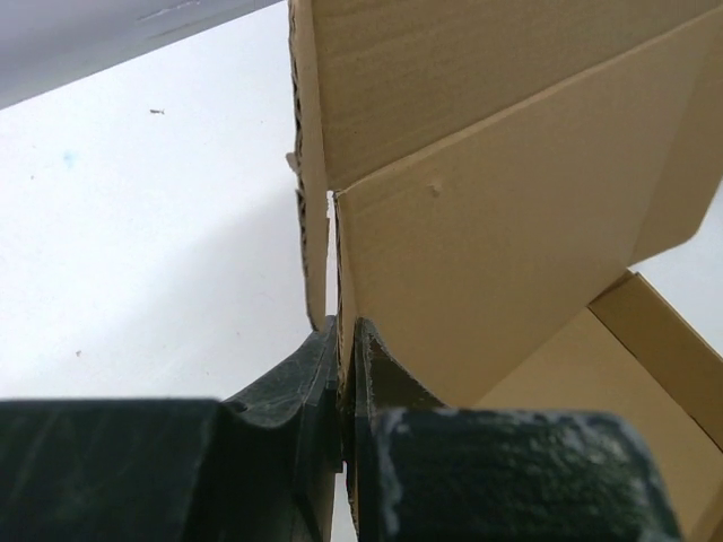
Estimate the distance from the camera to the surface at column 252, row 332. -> 32.7 cm
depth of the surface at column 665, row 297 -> 41.4 cm
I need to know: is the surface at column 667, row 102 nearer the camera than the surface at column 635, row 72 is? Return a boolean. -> False
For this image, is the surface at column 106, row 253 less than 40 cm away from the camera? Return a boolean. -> True
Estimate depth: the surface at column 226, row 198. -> 37.3 cm
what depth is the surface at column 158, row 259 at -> 33.9 cm
